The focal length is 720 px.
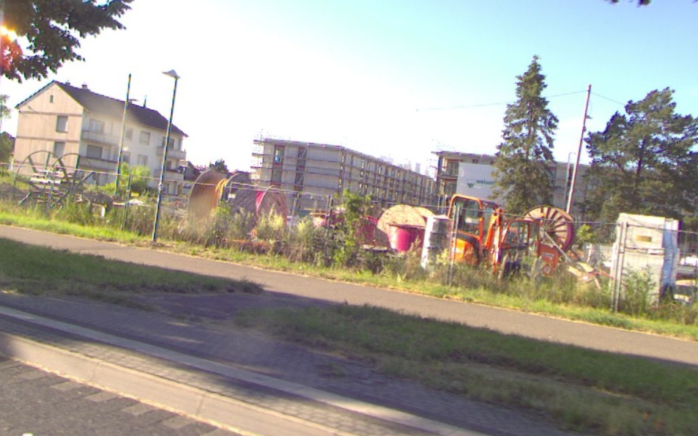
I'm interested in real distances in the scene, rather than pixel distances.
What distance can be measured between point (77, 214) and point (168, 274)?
37.4ft

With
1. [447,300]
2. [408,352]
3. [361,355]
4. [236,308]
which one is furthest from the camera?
[447,300]

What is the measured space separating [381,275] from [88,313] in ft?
35.2

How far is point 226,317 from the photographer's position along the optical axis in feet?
28.8

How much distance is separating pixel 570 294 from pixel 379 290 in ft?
13.3

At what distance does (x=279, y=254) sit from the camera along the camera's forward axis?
19.2m

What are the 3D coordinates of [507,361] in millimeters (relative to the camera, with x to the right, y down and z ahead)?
(1771, 1575, 8379)

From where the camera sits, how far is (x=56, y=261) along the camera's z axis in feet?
40.6

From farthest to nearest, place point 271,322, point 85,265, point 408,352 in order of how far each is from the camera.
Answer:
point 85,265 > point 271,322 > point 408,352

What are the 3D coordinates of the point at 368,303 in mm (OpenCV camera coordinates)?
(335, 1539, 13593)

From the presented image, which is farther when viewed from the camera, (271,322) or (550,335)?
(550,335)

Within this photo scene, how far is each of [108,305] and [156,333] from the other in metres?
1.85

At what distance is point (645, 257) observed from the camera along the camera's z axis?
16.8 metres

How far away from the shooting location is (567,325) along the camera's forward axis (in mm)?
13726

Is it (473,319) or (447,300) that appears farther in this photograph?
(447,300)

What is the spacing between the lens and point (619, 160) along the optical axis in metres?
70.7

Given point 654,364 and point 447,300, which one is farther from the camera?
point 447,300

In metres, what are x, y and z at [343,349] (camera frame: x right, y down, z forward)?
(-0.06, 1.31, 7.48)

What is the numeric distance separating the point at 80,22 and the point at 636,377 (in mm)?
7825

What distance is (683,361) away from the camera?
11119mm

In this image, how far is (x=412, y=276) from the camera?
57.0 feet

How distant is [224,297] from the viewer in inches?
437

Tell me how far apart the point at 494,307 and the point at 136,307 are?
8.55 metres
